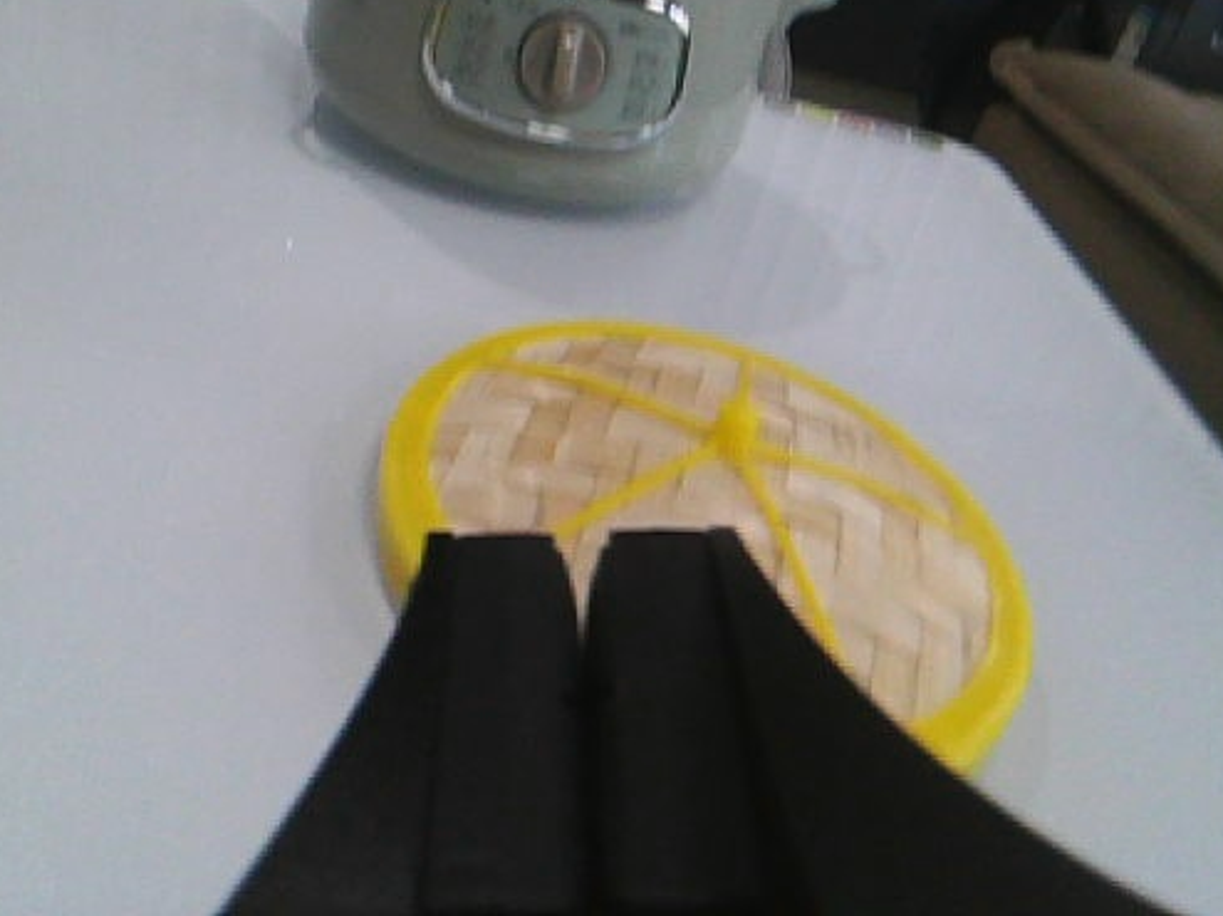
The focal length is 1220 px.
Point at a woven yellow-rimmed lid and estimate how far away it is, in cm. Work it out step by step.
Location: (573, 432)
Endpoints: (396, 415), (1027, 612)
Span in the image = sqrt((1027 - 396)^2 + (612 - 415)^2) = 661 px
True span ≈ 21.7 cm
Distance from the camera = focal length * true span / span in the image = 1220 * 21.7 / 661 = 40.1 cm
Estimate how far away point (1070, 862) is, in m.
0.07
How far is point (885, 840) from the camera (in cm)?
7.0
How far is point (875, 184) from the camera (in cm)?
79.3
